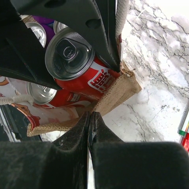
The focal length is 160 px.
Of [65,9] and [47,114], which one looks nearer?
[65,9]

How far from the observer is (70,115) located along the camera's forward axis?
0.826 ft

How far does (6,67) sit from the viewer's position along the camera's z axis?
0.403ft

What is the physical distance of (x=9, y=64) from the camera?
126mm

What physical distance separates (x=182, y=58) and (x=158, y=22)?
0.079 meters

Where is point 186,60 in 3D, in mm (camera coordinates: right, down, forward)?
(160, -58, 261)

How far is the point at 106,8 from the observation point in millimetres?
112

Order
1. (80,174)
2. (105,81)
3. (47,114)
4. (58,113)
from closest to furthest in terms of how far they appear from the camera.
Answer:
1. (80,174)
2. (105,81)
3. (47,114)
4. (58,113)

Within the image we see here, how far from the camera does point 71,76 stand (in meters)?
0.139

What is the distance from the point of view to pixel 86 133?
92 mm

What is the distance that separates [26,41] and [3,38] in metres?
0.022

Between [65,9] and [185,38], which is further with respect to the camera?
[185,38]

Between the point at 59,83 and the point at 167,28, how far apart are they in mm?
232

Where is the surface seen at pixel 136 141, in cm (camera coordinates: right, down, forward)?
(7.6, 8.4, 27.7)

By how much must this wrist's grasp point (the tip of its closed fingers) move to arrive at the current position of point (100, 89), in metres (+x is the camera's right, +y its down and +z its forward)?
(0.009, -0.024, 0.006)

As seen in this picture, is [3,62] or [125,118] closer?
[3,62]

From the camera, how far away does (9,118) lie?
0.359 m

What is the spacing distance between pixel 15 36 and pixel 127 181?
0.148m

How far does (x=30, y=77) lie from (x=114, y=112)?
0.183 metres

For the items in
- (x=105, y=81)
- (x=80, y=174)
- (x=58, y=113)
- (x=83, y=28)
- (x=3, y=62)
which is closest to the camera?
(x=80, y=174)

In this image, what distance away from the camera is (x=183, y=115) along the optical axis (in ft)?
0.845

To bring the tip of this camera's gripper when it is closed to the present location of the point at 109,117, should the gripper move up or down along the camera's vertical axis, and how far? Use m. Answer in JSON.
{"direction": "down", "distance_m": 0.025}

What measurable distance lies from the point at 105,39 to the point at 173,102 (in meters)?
0.213

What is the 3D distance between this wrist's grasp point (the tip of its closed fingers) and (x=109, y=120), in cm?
15.0

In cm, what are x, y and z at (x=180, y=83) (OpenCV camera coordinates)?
(14.9, -1.9, 26.2)

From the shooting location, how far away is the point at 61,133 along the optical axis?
0.321m

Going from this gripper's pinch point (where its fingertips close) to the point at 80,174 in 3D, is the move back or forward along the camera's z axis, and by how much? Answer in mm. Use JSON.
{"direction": "back", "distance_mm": 88}
